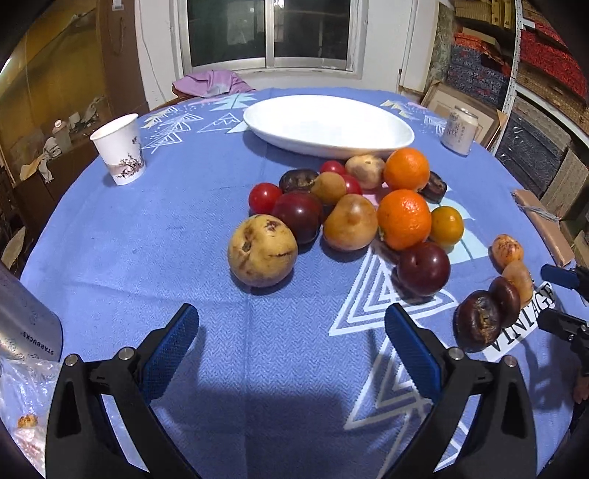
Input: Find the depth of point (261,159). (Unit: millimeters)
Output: Close to 266 millimeters.
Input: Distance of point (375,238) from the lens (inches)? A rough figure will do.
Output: Maybe 7 inches.
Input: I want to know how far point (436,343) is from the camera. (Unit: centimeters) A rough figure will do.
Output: Somewhere near 7 centimeters.
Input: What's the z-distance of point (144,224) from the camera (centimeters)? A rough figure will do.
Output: I'd say 19 centimeters.
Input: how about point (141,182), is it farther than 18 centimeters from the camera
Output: yes
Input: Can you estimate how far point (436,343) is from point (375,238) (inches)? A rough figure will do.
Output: About 5 inches apart.
